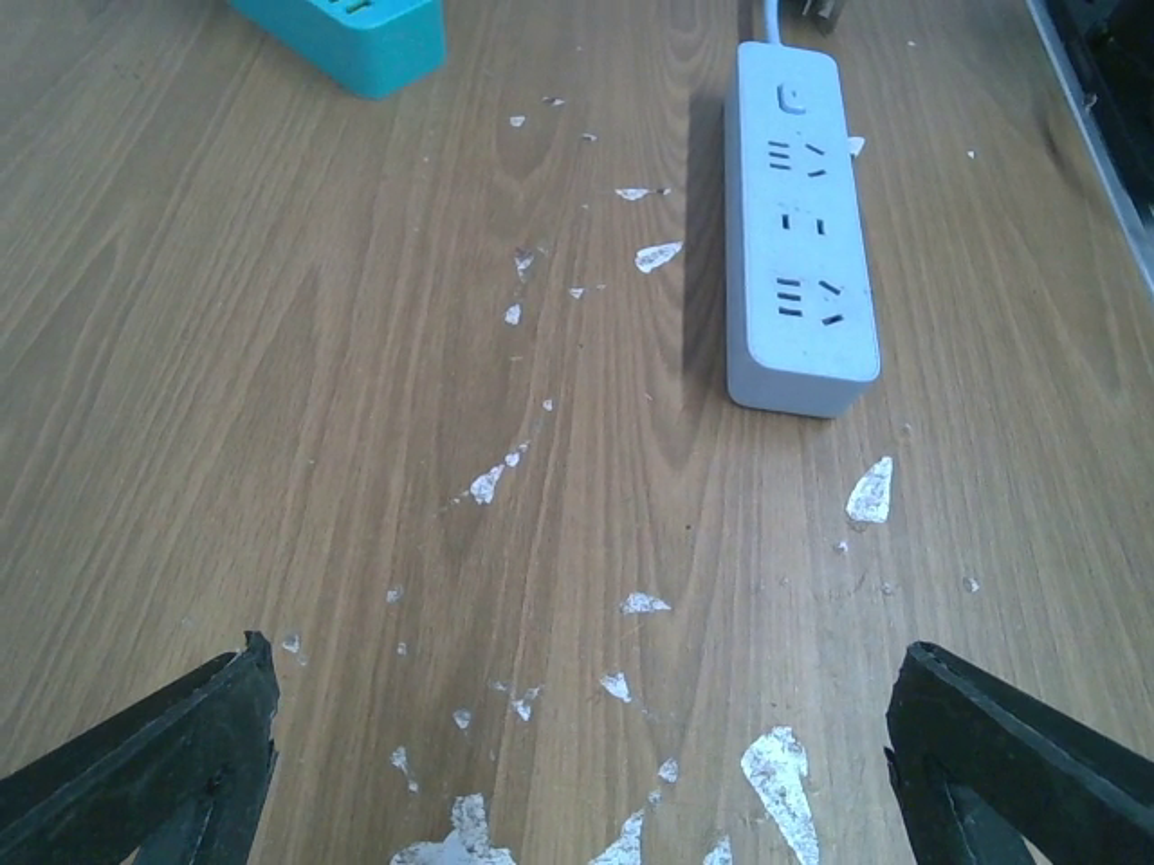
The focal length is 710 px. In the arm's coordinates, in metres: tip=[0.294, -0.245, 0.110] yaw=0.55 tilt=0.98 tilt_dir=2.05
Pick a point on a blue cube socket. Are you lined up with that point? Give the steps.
Blue cube socket: pixel (374, 45)
Going straight down, the gripper lands at: (542, 768)
Error right in the picture: about -0.073 m
Error up in the picture: about 0.263 m
Picture right, in the arm's axes = (cos(yaw), sin(yaw)) = (cos(0.55), sin(0.55)) = (0.853, 0.523)
Picture up, in the arm's axes = (-sin(yaw), cos(yaw)) = (-0.523, 0.853)
Move = error right * picture right + error up * picture up = -0.073 * (0.853, 0.523) + 0.263 * (-0.523, 0.853) = (-0.200, 0.186) m
New position = tip + move = (0.294, -0.245) + (-0.200, 0.186) = (0.094, -0.059) m
Distance to move = sqrt((-0.200)^2 + 0.186^2) = 0.273 m
Lined up (within 0.02 m)? 0.273 >= 0.02, so no
